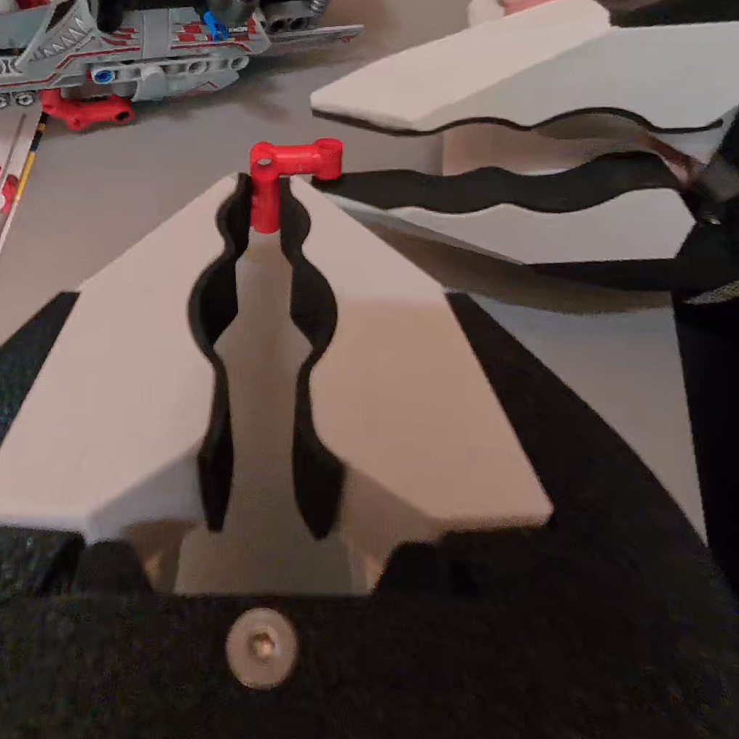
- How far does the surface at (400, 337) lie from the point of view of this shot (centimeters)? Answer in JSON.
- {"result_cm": 9.1}
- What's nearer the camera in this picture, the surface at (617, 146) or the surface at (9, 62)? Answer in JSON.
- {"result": "surface at (9, 62)"}
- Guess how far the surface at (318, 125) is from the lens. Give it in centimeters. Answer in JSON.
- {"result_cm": 22.2}
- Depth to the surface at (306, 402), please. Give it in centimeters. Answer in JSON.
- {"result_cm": 8.1}
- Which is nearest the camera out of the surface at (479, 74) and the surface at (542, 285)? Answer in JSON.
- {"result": "surface at (479, 74)"}
